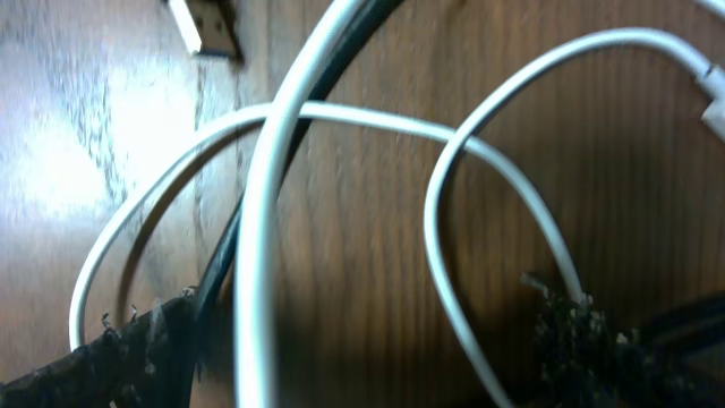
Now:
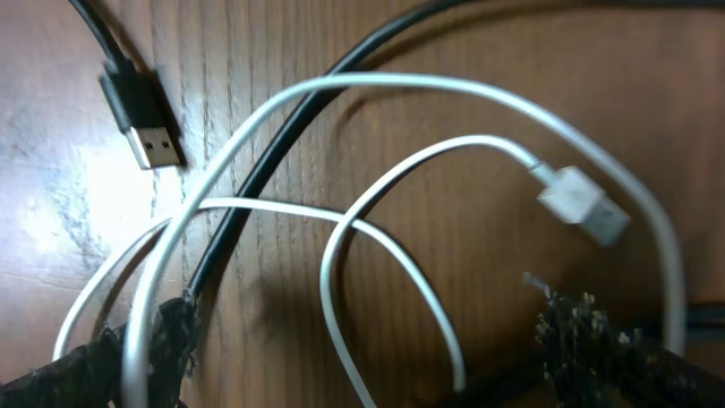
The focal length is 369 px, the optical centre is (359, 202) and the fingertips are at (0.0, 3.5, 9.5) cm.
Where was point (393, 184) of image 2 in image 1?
[518, 92]
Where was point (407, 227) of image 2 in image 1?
[530, 148]
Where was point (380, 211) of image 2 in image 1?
[497, 127]
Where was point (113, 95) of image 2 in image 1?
out of view
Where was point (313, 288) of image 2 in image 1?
[406, 227]
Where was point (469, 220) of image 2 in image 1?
[608, 141]
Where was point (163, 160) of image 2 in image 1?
[216, 46]
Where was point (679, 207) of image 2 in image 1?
out of view
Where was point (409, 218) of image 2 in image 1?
[533, 136]
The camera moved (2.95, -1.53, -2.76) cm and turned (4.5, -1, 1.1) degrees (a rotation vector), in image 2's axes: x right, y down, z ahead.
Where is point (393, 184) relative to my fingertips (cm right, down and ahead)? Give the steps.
Match in image 1: (518, 92)
Lens distortion: small
With the camera's turn undone = (518, 92) rotated by (-4.5, 1, -1.1) degrees = (521, 119)
Parallax in x = 521 - 393 = 128 px
Pixels from centre = 521 - 359 = 162 px
Depth = (focal length · move right - pixels from centre · move ahead) / parallax = (369 · 2.95 - 162 · (-2.76)) / 128 = (1088.55 - (-447.12)) / 128 = 1535.67 / 128 = 12.0 cm
Right of the camera = (x - centre x) · depth / focal length = (393 - 359) · 12.0 / 369 = 1.1 cm
Down from the camera = (y - centre y) · depth / focal length = (184 - 202) · 12.0 / 369 = -0.6 cm
From the fingertips = (right, down, depth) - fingertips = (1.1, -0.6, 12.0) - (0.0, 3.5, 9.5) = (1.1, -4.1, 2.5) cm
Between the fingers? no
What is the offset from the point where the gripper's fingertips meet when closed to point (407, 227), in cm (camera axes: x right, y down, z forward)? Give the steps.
Match in image 1: (530, 148)
Lens distortion: small
With the camera's turn undone = (530, 148) rotated by (-4.5, 1, -1.1) degrees = (536, 174)
Parallax in x = 536 - 407 = 129 px
Pixels from centre = 536 - 359 = 177 px
Depth = (focal length · move right - pixels from centre · move ahead) / parallax = (369 · 2.95 - 177 · (-2.76)) / 129 = (1088.55 - (-488.52)) / 129 = 1577.07 / 129 = 12.2 cm
Right of the camera = (x - centre x) · depth / focal length = (407 - 359) · 12.2 / 369 = 1.6 cm
Down from the camera = (y - centre y) · depth / focal length = (227 - 202) · 12.2 / 369 = 0.8 cm
From the fingertips = (right, down, depth) - fingertips = (1.6, 0.8, 12.2) - (0.0, 3.5, 9.5) = (1.6, -2.7, 2.7) cm
Between the fingers? no
